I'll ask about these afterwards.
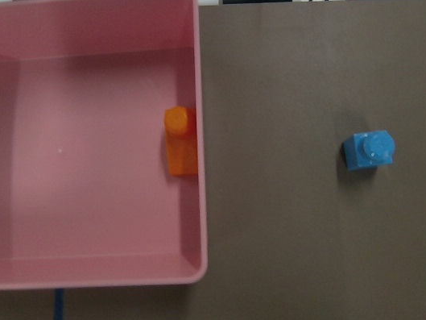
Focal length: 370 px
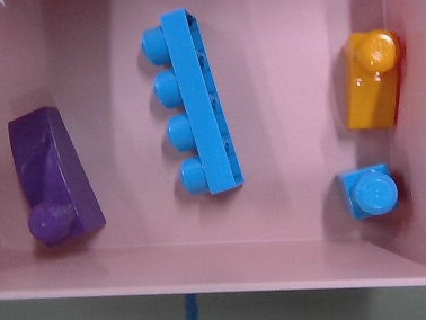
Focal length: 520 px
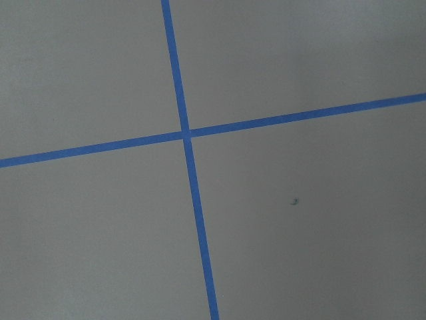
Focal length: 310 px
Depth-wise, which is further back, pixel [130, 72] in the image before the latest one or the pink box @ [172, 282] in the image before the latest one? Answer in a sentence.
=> Of pixel [130, 72] in the image before the latest one and the pink box @ [172, 282] in the image before the latest one, the more remote from the camera is pixel [130, 72] in the image before the latest one.
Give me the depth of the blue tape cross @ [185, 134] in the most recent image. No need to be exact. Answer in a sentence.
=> The blue tape cross @ [185, 134] in the most recent image appears at a camera distance of 38 cm.
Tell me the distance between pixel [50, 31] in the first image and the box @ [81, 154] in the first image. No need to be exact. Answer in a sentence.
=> A string stretched from pixel [50, 31] in the first image to the box @ [81, 154] in the first image would measure 13 cm.
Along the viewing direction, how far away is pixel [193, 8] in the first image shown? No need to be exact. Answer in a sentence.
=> The depth of pixel [193, 8] in the first image shown is 31 cm.
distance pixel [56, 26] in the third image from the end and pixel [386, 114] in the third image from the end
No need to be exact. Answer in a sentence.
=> In the real scene, pixel [56, 26] in the third image from the end and pixel [386, 114] in the third image from the end are separated by 34 cm, point to point.
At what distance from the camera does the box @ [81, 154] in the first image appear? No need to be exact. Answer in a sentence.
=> The distance from the camera to the box @ [81, 154] in the first image is 40 cm.
